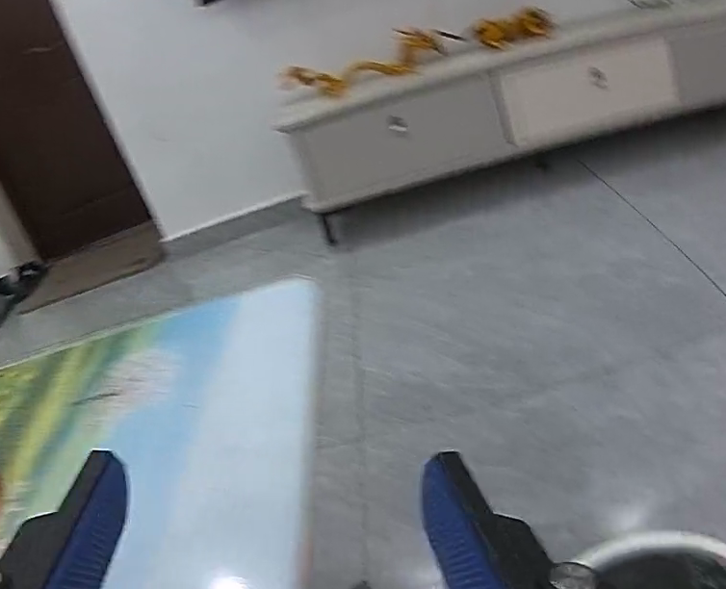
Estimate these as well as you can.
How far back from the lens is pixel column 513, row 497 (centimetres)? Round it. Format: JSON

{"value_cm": 86}

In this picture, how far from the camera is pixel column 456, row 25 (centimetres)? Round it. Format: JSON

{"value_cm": 178}

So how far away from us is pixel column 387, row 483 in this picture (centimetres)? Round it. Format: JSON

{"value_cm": 96}

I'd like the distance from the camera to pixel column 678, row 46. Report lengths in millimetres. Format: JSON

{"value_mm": 1560}

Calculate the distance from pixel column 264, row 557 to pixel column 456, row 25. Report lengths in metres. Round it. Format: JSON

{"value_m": 1.83}

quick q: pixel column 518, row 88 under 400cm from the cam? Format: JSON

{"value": true}

